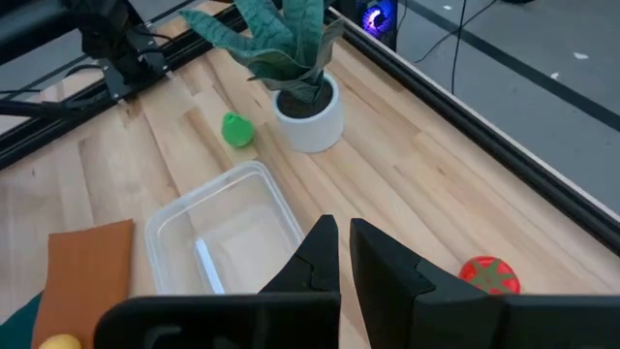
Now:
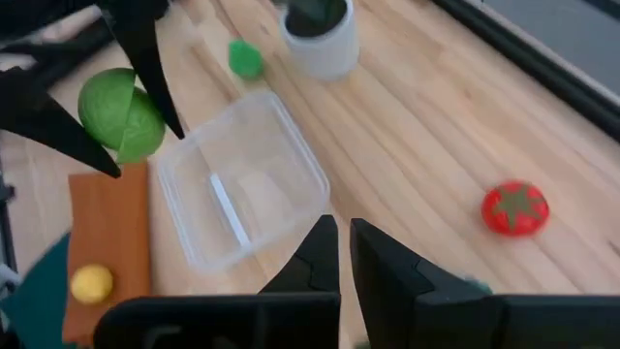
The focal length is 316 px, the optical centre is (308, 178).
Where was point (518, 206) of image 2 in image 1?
[490, 280]
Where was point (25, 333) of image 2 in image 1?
out of view
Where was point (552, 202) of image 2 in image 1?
[522, 277]
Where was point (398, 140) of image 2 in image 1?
[378, 211]
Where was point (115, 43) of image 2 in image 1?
[115, 109]
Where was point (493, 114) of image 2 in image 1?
[464, 191]
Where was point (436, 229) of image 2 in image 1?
hidden
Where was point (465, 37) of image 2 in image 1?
[437, 120]
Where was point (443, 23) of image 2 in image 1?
[417, 107]
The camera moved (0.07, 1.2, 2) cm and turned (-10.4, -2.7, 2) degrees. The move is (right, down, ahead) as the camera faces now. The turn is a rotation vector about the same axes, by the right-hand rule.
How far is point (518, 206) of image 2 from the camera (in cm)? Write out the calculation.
In image 1: (490, 280)
Lens distortion: small
With the camera's turn undone = (490, 280) rotated by (10.4, 2.7, -2) degrees = (505, 215)
Parallax in x = 505 - 518 = -13 px
Pixels from centre = 505 - 308 = 197 px
Depth = (focal length * move right - pixels from centre * move ahead) / parallax = (316 * 0.07 - 197 * 2) / (-13) = (22.12 - 394) / (-13) = -371.88 / (-13) = 28.6 cm
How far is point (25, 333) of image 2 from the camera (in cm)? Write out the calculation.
In image 1: out of view, so can't triangulate
Depth by eye ≈ 40.8 cm
